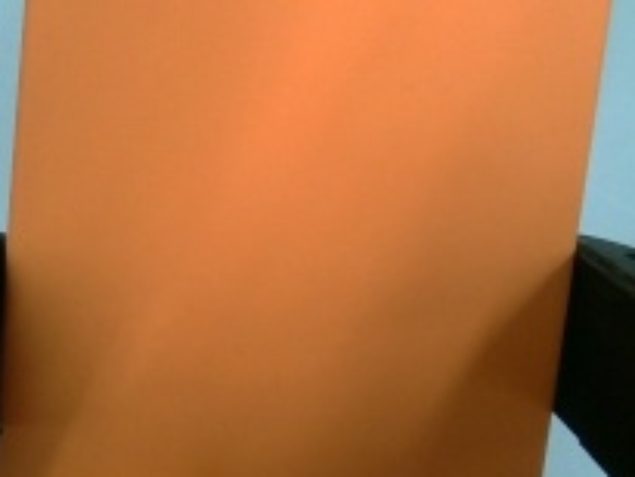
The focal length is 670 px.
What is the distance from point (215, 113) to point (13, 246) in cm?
3.0

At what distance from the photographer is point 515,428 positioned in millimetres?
88

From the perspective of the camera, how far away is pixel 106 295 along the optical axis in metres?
0.080

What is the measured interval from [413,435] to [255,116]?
0.147 ft

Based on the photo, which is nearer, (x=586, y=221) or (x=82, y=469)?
(x=82, y=469)

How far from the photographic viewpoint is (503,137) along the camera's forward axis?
0.282 feet

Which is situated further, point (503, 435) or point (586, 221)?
point (586, 221)

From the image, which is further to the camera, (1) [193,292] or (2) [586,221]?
(2) [586,221]

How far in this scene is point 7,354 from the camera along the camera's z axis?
8.0 centimetres

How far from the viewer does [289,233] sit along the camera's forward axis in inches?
3.26

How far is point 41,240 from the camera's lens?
0.079 metres

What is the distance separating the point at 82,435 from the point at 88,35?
0.161ft

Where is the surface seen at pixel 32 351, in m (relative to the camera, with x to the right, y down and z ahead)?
(-0.036, 0.014, 0.080)

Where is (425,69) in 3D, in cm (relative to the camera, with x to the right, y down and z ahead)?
(1.3, -2.0, 8.4)

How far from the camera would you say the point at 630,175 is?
0.227 m

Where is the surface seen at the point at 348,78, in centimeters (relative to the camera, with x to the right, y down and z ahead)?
(0.3, -1.9, 8.3)

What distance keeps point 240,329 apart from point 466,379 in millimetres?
29

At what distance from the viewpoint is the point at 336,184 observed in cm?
8.3

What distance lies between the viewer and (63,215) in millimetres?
79

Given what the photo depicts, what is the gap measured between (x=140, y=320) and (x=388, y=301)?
31mm

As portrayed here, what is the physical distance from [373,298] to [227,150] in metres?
0.026
